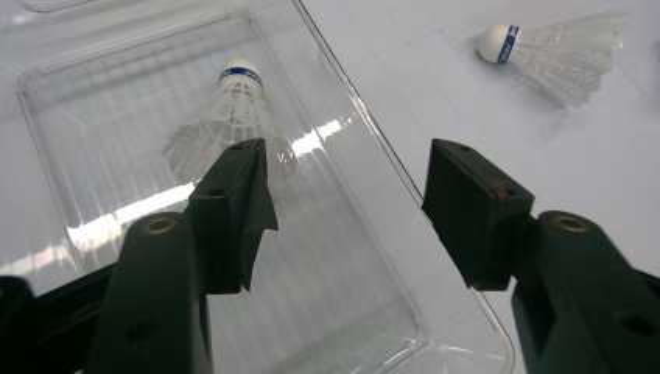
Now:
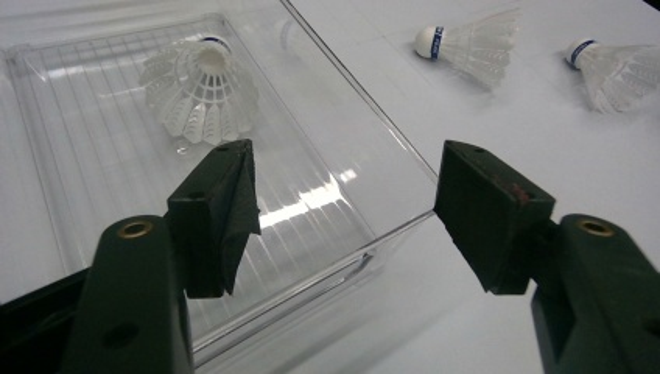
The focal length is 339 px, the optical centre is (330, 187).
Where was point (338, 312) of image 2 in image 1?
out of view
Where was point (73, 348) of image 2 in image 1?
on the gripper
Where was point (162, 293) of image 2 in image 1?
on the gripper
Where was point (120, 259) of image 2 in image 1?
on the gripper
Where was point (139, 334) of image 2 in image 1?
on the gripper
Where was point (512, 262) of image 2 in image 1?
on the gripper
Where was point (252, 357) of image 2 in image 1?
out of view
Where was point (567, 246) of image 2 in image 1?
on the gripper
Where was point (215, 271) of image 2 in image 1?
on the gripper
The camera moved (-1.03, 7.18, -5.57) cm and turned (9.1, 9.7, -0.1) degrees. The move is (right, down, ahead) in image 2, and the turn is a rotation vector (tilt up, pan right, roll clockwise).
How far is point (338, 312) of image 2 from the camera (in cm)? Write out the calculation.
Match in image 1: out of view, so can't triangulate
Depth ≈ 26.2 cm
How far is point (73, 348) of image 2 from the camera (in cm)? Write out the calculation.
Match in image 1: it moves with the camera, so can't triangulate
Depth ≈ 4.9 cm
